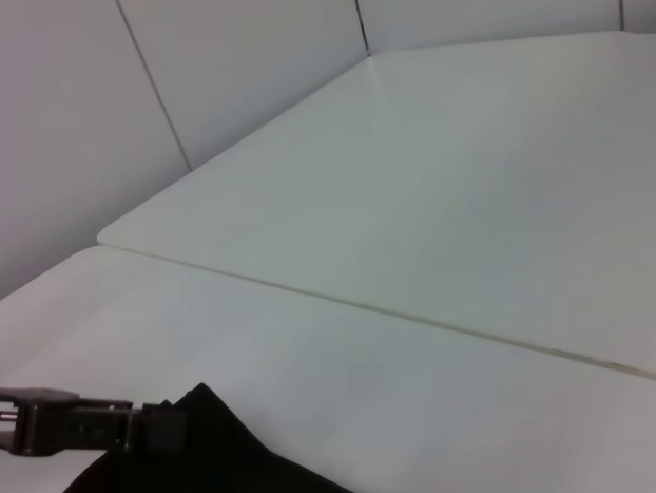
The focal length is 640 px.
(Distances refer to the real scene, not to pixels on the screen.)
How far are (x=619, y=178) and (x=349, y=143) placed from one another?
0.333 m

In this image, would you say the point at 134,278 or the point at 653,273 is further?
the point at 134,278

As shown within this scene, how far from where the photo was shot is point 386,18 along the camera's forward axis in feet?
3.336

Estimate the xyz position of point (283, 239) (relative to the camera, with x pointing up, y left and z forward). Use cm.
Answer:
(0.7, 4.3, 60.7)

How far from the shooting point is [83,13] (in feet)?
2.415

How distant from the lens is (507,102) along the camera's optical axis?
2.408 ft

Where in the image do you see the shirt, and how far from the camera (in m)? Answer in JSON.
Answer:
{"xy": [222, 457], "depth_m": 0.377}

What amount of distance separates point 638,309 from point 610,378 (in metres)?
0.062

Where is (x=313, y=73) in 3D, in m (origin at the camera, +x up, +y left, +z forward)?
(0.270, 0.022, 1.001)

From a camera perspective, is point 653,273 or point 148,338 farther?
point 148,338

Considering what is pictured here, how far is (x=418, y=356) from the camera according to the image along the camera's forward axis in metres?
0.411

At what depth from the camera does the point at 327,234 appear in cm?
58.8

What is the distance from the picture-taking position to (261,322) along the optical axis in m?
0.497

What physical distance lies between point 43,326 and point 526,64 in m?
0.640

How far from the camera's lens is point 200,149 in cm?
88.2

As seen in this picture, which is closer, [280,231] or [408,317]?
[408,317]

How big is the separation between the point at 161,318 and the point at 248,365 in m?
0.127

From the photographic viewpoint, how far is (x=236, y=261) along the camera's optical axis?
1.950 ft
